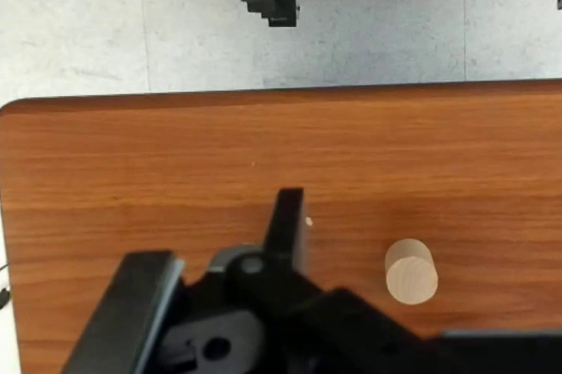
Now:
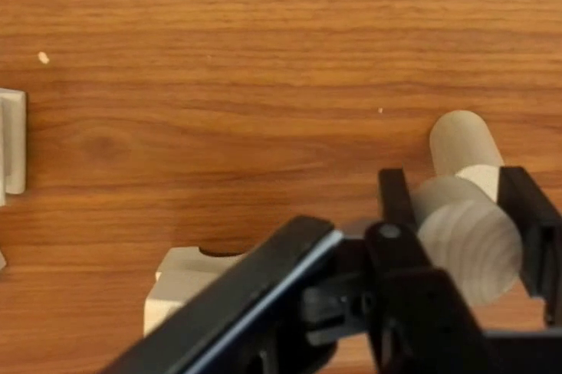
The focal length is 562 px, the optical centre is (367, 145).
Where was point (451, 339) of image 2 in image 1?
on the gripper
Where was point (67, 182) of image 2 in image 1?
hidden
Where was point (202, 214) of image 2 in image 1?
hidden
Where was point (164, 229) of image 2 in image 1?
hidden
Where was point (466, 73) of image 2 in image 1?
out of view
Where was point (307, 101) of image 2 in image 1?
[519, 254]
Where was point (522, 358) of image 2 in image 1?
on the gripper
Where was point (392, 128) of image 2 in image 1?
out of view
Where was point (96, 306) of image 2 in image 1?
out of view
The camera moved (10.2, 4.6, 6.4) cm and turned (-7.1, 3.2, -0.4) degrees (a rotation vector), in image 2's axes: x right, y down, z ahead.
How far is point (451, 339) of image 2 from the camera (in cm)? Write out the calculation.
Match in image 1: it moves with the camera, so can't triangulate
Depth ≈ 8.6 cm
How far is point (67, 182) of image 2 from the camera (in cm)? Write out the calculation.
Match in image 1: hidden, so can't triangulate
Depth ≈ 29.0 cm
